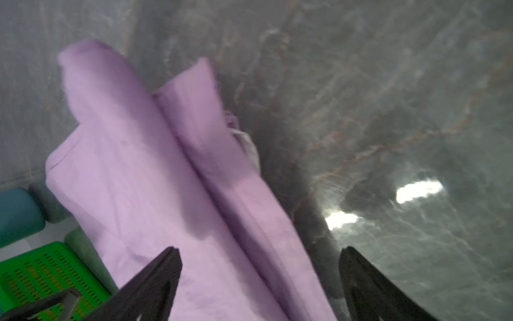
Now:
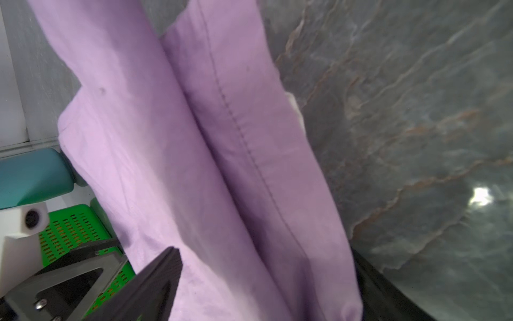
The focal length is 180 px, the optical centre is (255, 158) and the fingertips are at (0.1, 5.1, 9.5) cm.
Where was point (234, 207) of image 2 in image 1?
[215, 208]
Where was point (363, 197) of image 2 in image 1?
[295, 191]
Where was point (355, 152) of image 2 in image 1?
[285, 162]
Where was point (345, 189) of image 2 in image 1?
[284, 187]
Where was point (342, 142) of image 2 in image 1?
[276, 156]
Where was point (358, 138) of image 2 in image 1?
[285, 153]
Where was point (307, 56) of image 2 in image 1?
[248, 103]
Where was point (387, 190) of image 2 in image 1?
[306, 184]
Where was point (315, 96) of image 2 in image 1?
[257, 128]
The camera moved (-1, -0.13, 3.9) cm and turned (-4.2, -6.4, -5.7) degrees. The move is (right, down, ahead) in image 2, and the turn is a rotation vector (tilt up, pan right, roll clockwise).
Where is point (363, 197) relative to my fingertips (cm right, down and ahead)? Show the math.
Match in image 1: (295, 191)
Lens distortion: small
Without the rotation = (295, 191) rotated by (4.2, 6.4, 5.7) degrees = (313, 183)
Disparity in x = 313 - 363 = -50 px
Pixels from centre = 313 - 255 = 58 px
Depth = (focal length * move right - pixels from centre * move ahead) / disparity = (180 * (-1) - 58 * 3.9) / (-50) = (-180 - 226.2) / (-50) = -406.2 / (-50) = 8.1 cm
Right of the camera ≈ 4.9 cm
Down from the camera ≈ 1.6 cm
From the fingertips = (right, down, depth) - fingertips = (4.9, 1.6, 8.1) - (0.1, 5.1, 9.5) = (4.8, -3.5, -1.4) cm
Would closing now pinch that exact spot? no
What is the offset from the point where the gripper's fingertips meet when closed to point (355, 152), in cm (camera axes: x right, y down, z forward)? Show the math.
Match in image 1: (285, 162)
Lens distortion: small
Without the rotation = (285, 162) rotated by (4.2, 6.4, 5.7) degrees = (306, 153)
Disparity in x = 306 - 355 = -49 px
Pixels from centre = 306 - 255 = 51 px
Depth = (focal length * move right - pixels from centre * move ahead) / disparity = (180 * (-1) - 51 * 3.9) / (-49) = (-180 - 198.9) / (-49) = -378.9 / (-49) = 7.7 cm
Right of the camera = (x - centre x) * depth / focal length = (355 - 255) * 7.7 / 180 = 4.3 cm
Down from the camera = (y - centre y) * depth / focal length = (152 - 158) * 7.7 / 180 = -0.3 cm
From the fingertips = (right, down, depth) - fingertips = (4.3, -0.3, 7.7) - (0.1, 5.1, 9.5) = (4.2, -5.4, -1.8) cm
Would closing now pinch that exact spot? no
